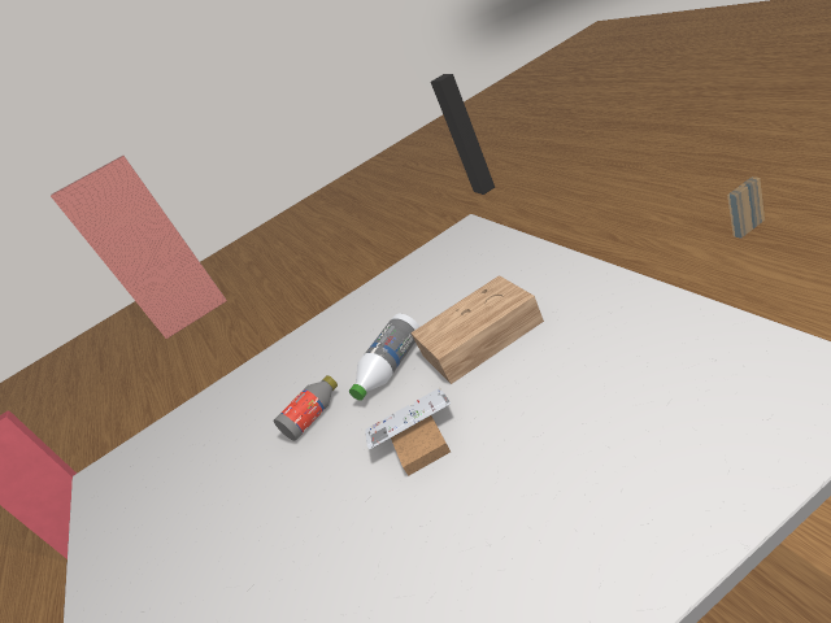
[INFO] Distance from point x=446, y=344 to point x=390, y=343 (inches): 5
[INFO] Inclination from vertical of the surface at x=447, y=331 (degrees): 90
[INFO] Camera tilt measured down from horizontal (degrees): 30
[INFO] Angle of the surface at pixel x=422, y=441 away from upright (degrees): 90
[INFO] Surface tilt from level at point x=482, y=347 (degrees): 90
